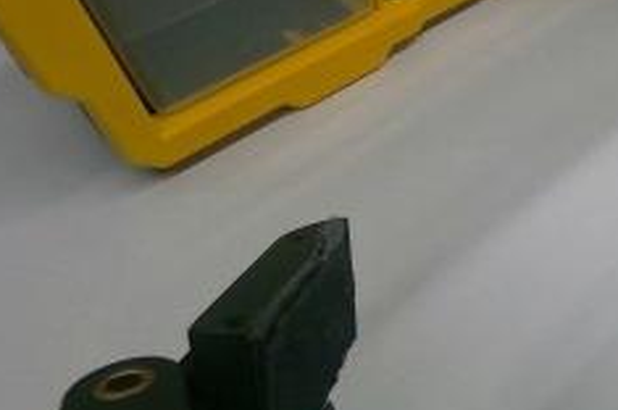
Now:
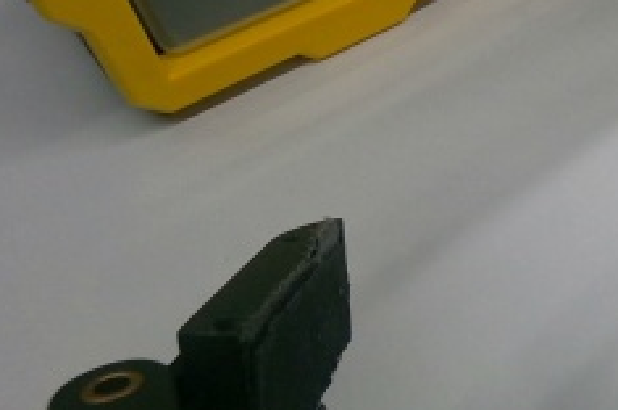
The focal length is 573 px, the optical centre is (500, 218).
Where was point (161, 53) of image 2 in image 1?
[154, 114]
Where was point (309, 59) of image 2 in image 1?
[293, 108]
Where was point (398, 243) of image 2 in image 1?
[387, 279]
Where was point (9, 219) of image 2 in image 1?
[13, 280]
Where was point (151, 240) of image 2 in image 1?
[150, 291]
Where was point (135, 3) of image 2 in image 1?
[127, 69]
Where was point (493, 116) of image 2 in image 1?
[472, 152]
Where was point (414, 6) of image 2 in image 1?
[391, 52]
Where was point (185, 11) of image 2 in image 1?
[174, 73]
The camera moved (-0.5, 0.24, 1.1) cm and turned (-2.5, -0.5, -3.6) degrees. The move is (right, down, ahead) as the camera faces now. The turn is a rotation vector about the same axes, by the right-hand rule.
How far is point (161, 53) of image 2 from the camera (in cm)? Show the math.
Same point in image 1: (154, 114)
Lens distortion: small
Without the rotation = (154, 114) rotated by (2.5, 0.5, 3.6) degrees = (165, 67)
Parallax in y = 67 - 53 = 14 px
Pixels from centre = 67 - 218 = -151 px
Depth = (focal length · move down - pixels from centre · move ahead) / parallax = (573 · 0.24 - (-151) · 1.1) / 14 = (137.52 - (-166.1)) / 14 = 303.62 / 14 = 21.7 cm
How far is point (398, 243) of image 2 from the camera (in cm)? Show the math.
Same point in image 1: (387, 279)
Lens distortion: small
Without the rotation = (387, 279) rotated by (2.5, 0.5, 3.6) degrees = (390, 247)
Parallax in x = 390 - 398 = -8 px, too small to triangulate
Depth by eye ≈ 20.9 cm
